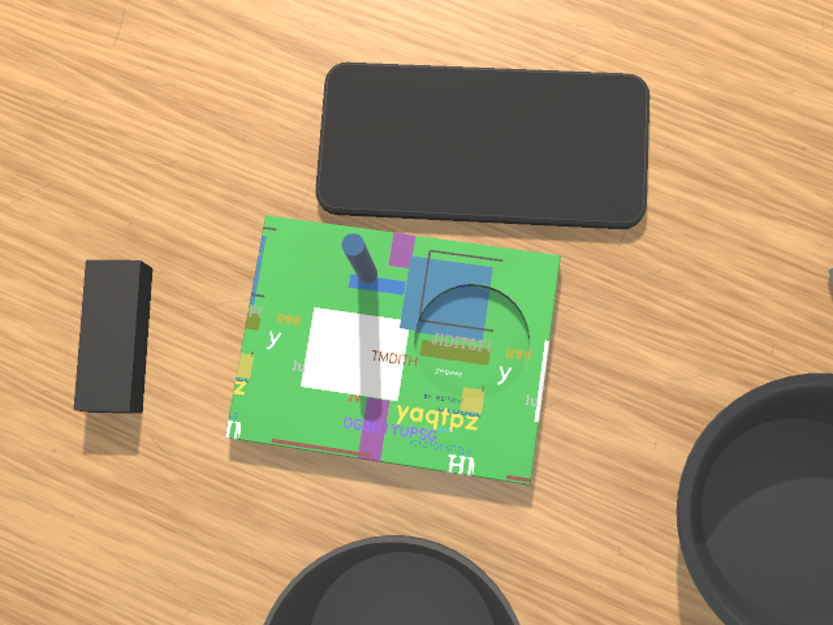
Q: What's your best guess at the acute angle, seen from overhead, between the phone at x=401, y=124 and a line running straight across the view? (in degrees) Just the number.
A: 4
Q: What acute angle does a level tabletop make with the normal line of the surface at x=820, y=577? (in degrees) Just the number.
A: 90
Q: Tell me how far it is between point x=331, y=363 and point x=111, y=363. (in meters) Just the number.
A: 0.097
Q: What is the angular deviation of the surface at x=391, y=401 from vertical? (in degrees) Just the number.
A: 90
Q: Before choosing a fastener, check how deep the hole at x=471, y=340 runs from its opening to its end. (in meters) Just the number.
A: 0.005
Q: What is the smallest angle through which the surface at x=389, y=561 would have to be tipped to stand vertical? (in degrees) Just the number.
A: 90
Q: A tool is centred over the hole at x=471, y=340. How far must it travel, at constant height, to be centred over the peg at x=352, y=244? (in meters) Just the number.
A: 0.056
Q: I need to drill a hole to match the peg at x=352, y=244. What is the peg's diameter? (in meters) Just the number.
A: 0.009
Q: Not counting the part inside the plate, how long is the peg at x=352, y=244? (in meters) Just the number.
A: 0.057
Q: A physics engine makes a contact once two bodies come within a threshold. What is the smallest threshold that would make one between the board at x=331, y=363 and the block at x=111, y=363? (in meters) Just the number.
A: 0.042
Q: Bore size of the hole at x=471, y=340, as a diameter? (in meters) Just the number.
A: 0.051
